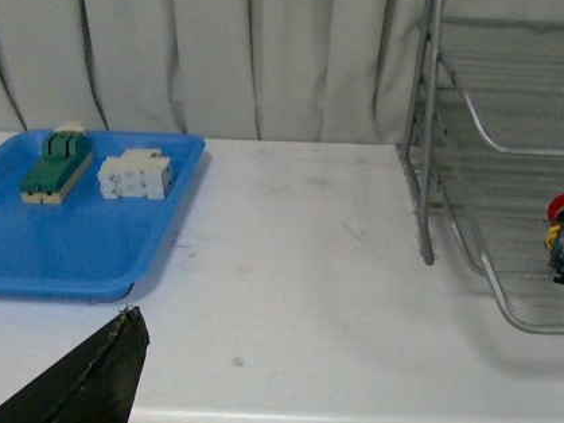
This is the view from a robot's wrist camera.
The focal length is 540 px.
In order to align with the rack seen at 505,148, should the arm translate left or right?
Right!
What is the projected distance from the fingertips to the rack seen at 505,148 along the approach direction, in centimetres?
Still 29.7 cm.
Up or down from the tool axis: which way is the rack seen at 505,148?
You'd move down.
